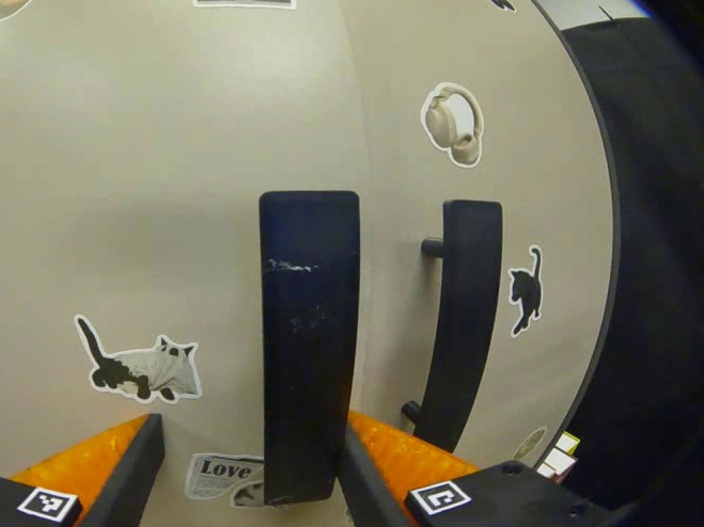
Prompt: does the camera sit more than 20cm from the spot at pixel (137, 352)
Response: Nope

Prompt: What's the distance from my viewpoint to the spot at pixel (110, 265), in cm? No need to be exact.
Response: 12cm

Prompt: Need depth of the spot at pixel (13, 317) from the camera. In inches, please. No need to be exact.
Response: 4in

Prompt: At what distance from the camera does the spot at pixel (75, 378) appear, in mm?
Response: 116mm

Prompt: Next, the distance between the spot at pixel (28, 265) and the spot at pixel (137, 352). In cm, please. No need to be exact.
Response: 7cm

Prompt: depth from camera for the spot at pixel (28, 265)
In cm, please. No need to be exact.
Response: 11cm

